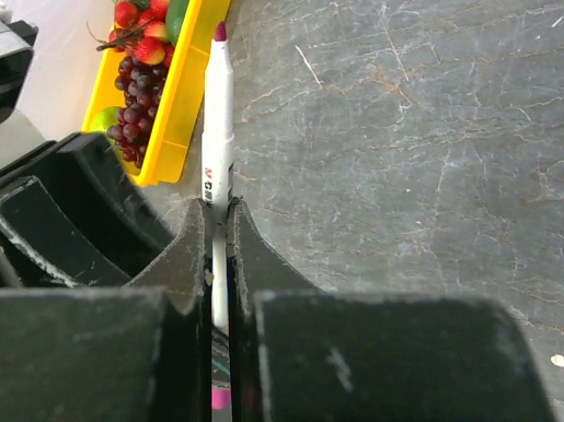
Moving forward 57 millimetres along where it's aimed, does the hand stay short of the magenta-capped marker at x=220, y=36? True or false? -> false
